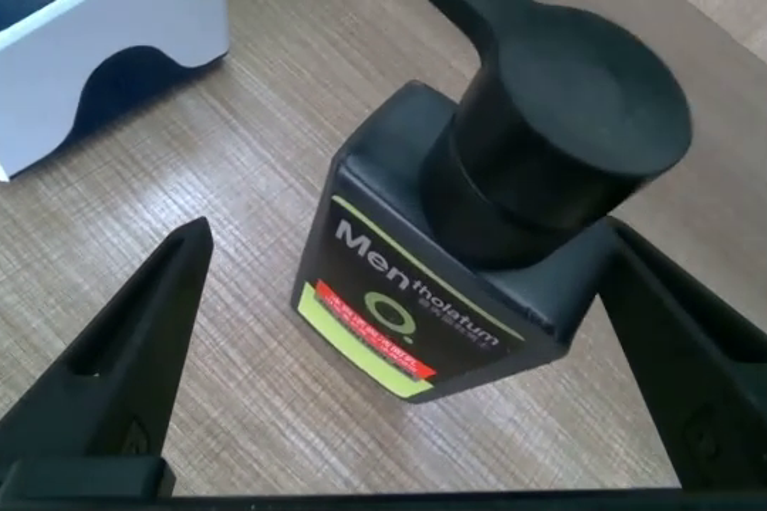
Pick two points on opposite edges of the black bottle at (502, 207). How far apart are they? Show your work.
Real span ≈ 6.2 cm
Edge pixels: (362, 124), (603, 267)
Span in the image = √((603 - 362)² + (267 - 124)²) = 280 px
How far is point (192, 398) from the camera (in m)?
0.166
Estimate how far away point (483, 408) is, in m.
0.190
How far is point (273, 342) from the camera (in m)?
0.180
